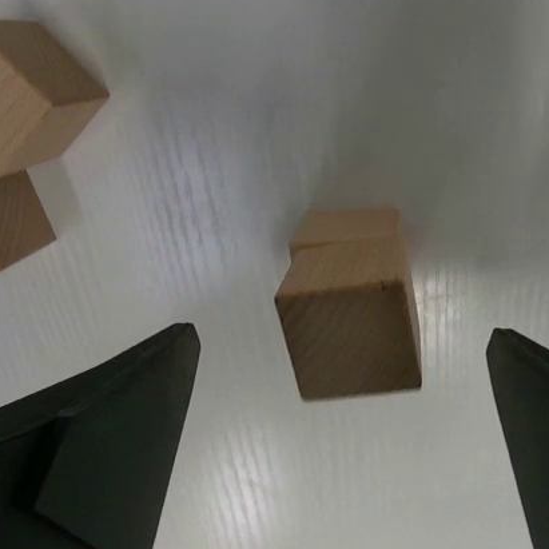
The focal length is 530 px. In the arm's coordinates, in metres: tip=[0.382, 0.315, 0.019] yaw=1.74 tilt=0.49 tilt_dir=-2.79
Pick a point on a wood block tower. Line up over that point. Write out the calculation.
Wood block tower: at (349, 317)
Going straight down, the gripper lands at: (337, 343)
Error right in the image ≈ 0.006 m
Error up in the image ≈ 0.022 m
Image right, in the arm's axes = (cos(yaw), sin(yaw)) = (cos(1.74), sin(1.74)) = (-0.168, 0.986)
Image up, in the arm's axes = (-sin(yaw), cos(yaw)) = (-0.986, -0.168)
Move = error right × image right + error up × image up = 0.006 × (-0.168, 0.986) + 0.022 × (-0.986, -0.168) = (-0.023, 0.002) m
New position = tip + move = (0.382, 0.315) + (-0.023, 0.002) = (0.359, 0.317) m
Length of the move = √((-0.023)² + 0.002²) = 0.023 m
Lined up before the move (within 0.02 m)? 0.023 ≥ 0.02, so no
